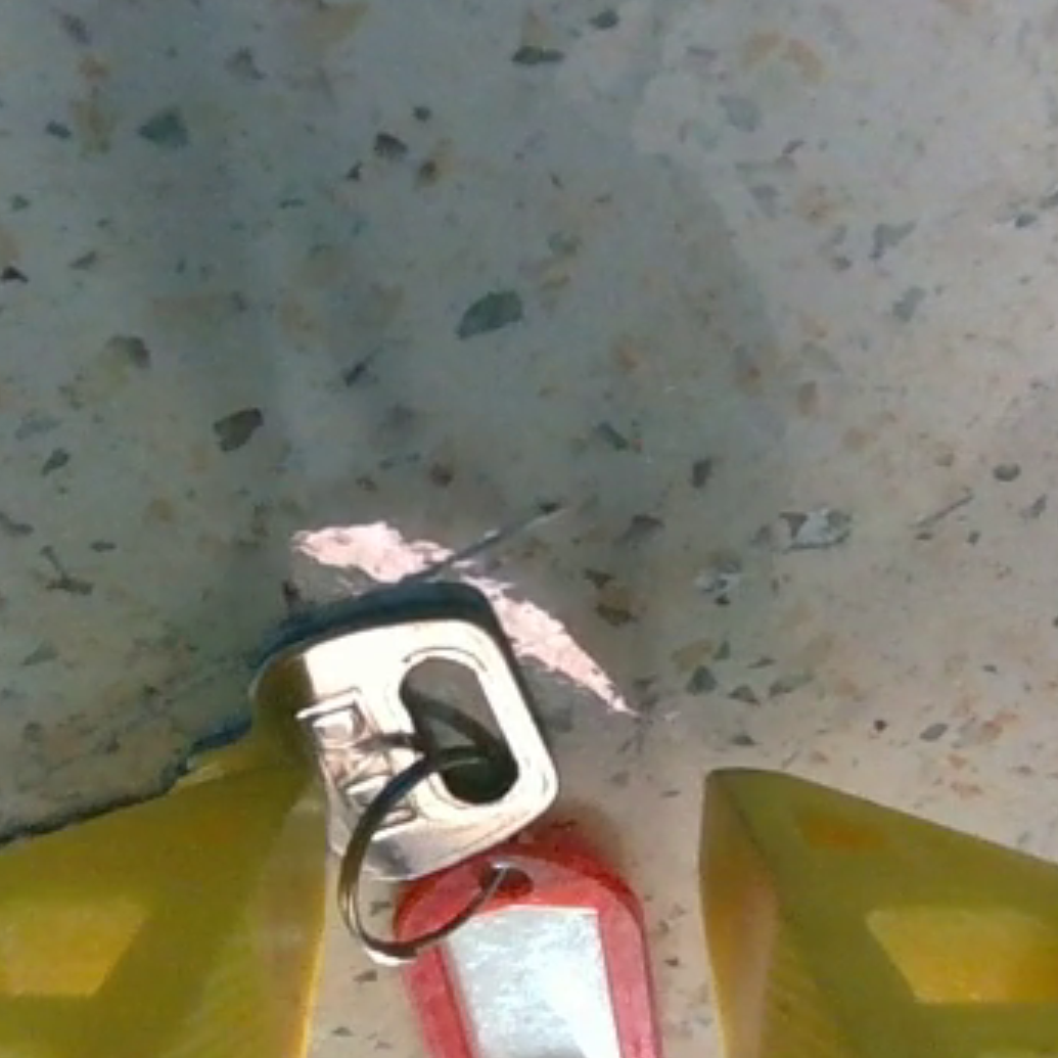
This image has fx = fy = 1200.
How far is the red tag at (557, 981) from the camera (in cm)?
11.1
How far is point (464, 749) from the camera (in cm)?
9.4
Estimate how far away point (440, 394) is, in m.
0.08
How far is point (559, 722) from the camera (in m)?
0.10
